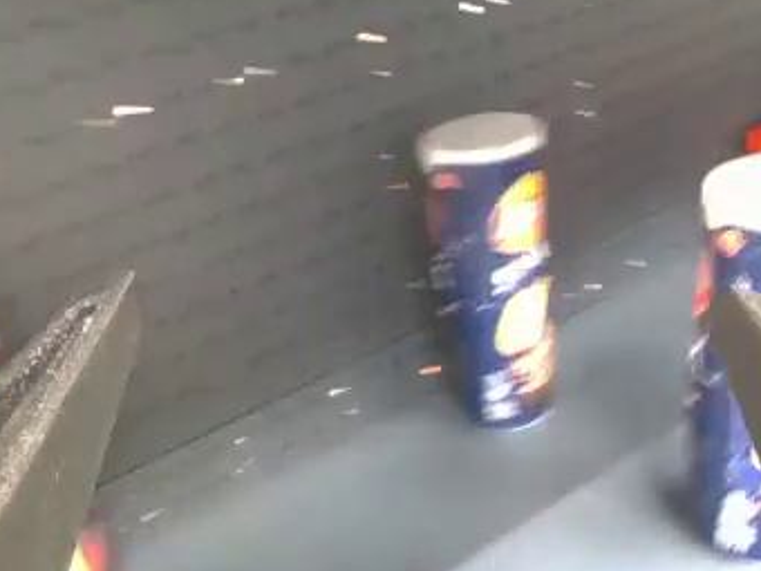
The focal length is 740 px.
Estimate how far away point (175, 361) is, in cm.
45.6
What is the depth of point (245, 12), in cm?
40.1
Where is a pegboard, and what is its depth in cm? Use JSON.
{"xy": [148, 110], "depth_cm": 39.5}
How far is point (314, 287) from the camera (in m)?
0.489
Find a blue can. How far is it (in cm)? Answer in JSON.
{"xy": [482, 155], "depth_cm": 41.5}
